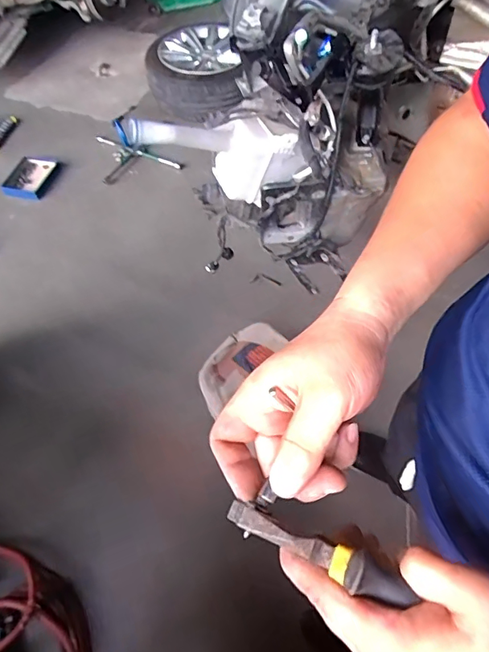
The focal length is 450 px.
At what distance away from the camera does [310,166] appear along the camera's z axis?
84.0cm

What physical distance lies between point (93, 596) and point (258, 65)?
1.324 m

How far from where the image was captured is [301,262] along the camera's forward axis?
1151 mm

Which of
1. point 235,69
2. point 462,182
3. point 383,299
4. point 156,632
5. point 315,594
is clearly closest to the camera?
point 315,594

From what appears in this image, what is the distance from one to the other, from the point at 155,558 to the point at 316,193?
43.73 inches

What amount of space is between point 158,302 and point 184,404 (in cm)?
37.3

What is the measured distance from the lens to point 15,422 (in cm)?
148.2

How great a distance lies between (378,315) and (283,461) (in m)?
0.114

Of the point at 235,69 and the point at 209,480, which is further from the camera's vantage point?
the point at 235,69

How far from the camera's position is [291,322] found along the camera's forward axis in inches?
64.33

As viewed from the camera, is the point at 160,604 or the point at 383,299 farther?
the point at 160,604

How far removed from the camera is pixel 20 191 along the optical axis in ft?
6.881

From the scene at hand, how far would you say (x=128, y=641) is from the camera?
1200 mm

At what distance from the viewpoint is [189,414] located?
5.207 feet

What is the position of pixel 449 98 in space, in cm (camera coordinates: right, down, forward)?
(58.0, -64.4, 121.7)

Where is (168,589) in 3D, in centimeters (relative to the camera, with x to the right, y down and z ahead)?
(-20.9, 73.4, 129.9)

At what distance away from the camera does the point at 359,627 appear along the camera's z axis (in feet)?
0.836

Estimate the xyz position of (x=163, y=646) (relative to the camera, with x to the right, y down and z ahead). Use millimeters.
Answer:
(-206, 822, 1207)

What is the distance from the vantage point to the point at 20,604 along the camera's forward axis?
111.6cm

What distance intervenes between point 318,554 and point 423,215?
250 mm

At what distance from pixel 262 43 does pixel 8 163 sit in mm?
1928

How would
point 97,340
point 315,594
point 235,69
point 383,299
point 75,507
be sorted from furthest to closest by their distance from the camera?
1. point 235,69
2. point 97,340
3. point 75,507
4. point 383,299
5. point 315,594

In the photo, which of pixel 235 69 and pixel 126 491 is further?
pixel 235 69
